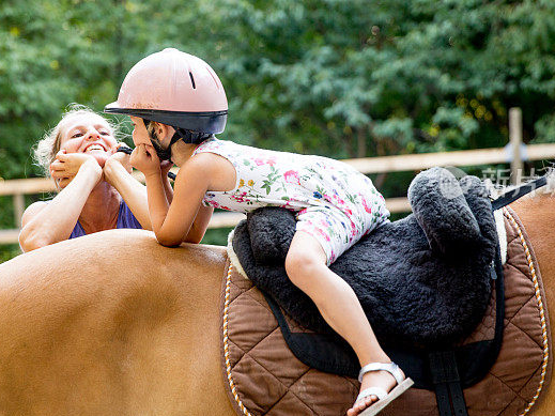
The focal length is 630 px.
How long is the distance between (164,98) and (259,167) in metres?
0.30

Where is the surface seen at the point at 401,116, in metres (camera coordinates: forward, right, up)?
(10.19, 1.99, 1.48)

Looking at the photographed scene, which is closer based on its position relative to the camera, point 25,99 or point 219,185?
point 219,185

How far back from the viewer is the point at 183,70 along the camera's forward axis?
1.62 m

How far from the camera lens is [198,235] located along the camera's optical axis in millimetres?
1879

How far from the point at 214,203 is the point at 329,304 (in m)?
0.47

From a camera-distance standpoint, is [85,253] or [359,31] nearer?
[85,253]

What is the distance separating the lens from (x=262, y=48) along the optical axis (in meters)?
10.1

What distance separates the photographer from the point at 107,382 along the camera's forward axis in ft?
4.85

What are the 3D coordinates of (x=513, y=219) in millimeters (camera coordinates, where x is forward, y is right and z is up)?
(1713, 629, -30)

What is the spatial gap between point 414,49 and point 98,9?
16.5ft

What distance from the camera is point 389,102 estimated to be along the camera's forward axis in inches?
400

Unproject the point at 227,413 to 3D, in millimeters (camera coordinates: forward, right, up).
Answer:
(1486, -118, -478)

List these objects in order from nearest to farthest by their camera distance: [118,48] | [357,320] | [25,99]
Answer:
[357,320], [25,99], [118,48]

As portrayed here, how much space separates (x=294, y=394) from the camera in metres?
1.50

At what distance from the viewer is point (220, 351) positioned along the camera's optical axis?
151 cm

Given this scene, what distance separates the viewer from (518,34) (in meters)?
8.68

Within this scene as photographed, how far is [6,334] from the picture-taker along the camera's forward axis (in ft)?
4.85

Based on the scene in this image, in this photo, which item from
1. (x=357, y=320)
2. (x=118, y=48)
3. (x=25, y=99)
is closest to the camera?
(x=357, y=320)

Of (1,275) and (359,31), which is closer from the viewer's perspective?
(1,275)

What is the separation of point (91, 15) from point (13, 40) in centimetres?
182

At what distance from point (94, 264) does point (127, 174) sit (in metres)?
0.58

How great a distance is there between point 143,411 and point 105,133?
1118 mm
